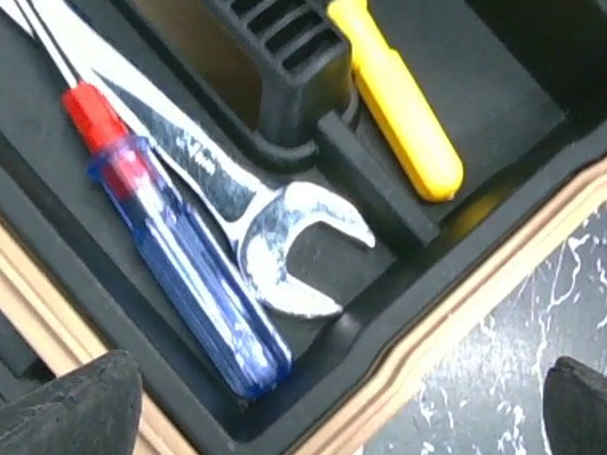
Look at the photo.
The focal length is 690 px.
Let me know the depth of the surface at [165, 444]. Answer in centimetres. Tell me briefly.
In this image, the depth of the surface at [165, 444] is roughly 18.3 cm.
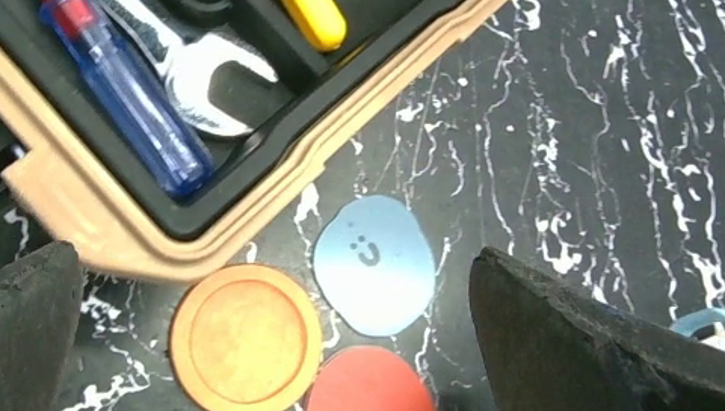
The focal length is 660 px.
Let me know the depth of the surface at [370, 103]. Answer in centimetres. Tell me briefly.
In this image, the depth of the surface at [370, 103] is roughly 25.4 cm.
